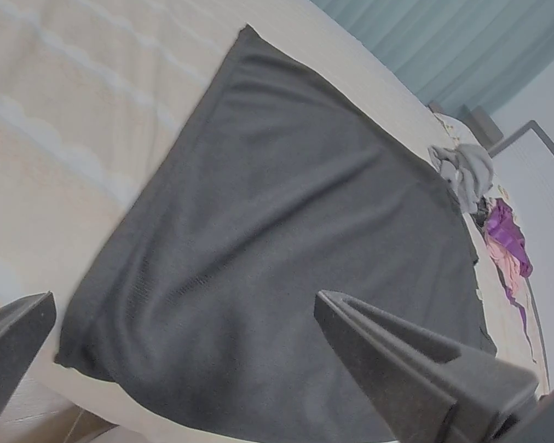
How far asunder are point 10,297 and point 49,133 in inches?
3.65

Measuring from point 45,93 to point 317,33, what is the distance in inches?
29.34

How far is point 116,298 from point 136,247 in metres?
0.028

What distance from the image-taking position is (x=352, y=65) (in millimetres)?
701

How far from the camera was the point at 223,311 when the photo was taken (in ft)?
0.490

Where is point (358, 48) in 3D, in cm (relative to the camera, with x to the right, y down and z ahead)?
(35.4, -64.2, 100.7)

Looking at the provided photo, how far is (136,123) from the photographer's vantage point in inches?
6.47

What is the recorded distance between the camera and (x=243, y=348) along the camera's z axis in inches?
5.90

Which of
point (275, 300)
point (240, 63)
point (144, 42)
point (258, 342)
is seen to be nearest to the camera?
point (258, 342)

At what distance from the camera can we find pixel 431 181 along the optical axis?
0.535 meters

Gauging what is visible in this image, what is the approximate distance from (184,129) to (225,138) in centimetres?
3.6

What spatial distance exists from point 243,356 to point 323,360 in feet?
0.206

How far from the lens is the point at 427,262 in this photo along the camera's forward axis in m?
0.381

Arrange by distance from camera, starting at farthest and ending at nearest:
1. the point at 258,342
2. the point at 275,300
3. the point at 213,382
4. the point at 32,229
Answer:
the point at 275,300, the point at 258,342, the point at 213,382, the point at 32,229

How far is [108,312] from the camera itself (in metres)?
0.112

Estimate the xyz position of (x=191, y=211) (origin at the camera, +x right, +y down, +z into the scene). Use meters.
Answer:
(-0.049, -0.005, 0.164)

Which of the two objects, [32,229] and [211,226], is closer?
[32,229]

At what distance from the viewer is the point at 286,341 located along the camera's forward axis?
17.1cm

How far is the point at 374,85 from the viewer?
29.28 inches

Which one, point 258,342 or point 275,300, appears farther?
point 275,300

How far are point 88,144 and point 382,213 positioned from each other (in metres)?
0.314

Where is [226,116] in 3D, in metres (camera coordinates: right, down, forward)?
(-0.040, -0.088, 0.229)

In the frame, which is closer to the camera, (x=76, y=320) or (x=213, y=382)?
(x=76, y=320)
